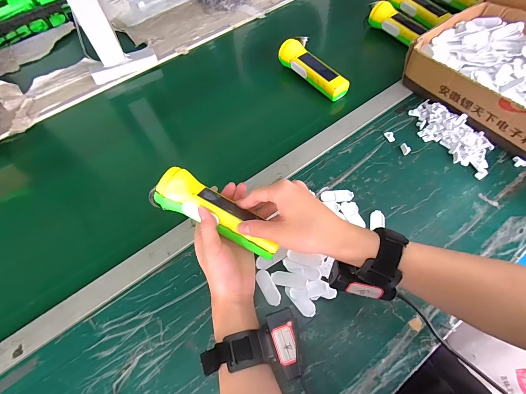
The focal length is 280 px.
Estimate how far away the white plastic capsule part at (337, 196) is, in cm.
44.6
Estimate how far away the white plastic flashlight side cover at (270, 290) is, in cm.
38.0
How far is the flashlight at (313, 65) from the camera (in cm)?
57.3
